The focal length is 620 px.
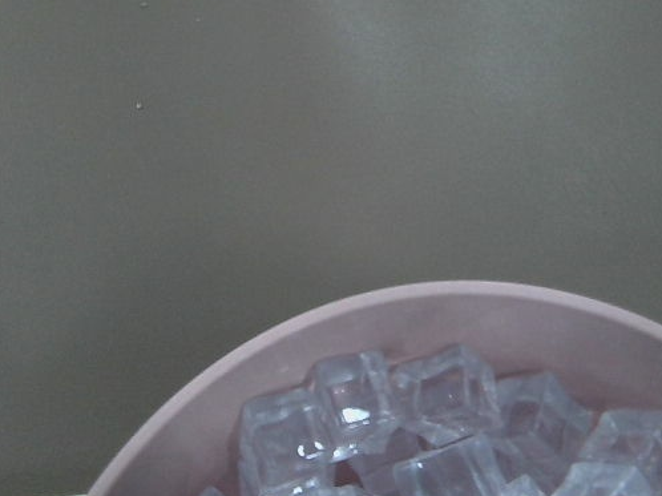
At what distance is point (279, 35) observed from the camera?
0.987 ft

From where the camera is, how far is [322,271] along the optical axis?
26.0cm

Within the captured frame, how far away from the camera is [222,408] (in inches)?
6.18

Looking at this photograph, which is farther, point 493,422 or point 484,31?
point 484,31

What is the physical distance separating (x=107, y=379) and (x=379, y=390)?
0.412 feet

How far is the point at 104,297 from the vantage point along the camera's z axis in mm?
259

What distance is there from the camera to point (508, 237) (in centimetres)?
26.2

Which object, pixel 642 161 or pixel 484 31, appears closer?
pixel 642 161

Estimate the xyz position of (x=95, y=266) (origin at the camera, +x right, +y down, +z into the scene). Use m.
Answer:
(-0.099, 0.008, 0.264)

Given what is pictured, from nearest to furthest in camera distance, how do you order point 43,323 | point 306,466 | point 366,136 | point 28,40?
point 306,466 < point 43,323 < point 366,136 < point 28,40

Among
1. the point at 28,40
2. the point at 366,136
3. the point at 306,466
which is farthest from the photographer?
the point at 28,40

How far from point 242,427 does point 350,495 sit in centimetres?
3.5

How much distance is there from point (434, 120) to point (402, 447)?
15.9 cm

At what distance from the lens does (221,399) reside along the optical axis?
0.503ft

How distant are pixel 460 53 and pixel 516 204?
8.0cm

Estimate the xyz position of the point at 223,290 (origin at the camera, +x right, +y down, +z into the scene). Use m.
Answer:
(-0.044, 0.018, 0.259)

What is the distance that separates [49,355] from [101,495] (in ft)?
0.43

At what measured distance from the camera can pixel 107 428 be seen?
0.24 meters

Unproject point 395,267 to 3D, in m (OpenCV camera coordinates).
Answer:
(0.027, 0.008, 0.260)

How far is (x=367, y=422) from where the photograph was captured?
17.5cm

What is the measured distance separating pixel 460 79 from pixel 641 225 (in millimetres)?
104

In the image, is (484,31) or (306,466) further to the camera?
(484,31)

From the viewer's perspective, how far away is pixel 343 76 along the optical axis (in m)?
0.29
